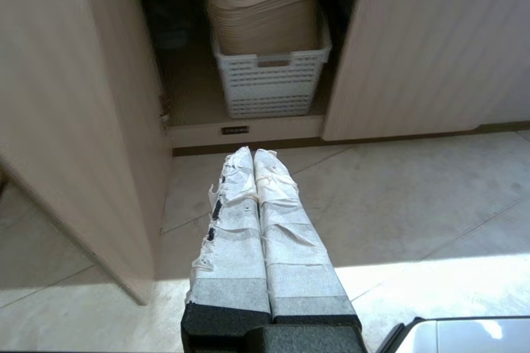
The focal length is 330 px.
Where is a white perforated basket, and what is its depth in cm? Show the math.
Location: (268, 89)
Edge pixels: (222, 80), (322, 65)
Span in the image = √((322 - 222)² + (80 - 65)²) = 101 px
True span ≈ 23.7 cm
Depth = focal length × true span / span in the image = 330 × 23.7 / 101 = 77.4 cm
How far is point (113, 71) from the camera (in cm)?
51.5
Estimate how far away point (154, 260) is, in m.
0.72
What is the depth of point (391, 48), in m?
0.66
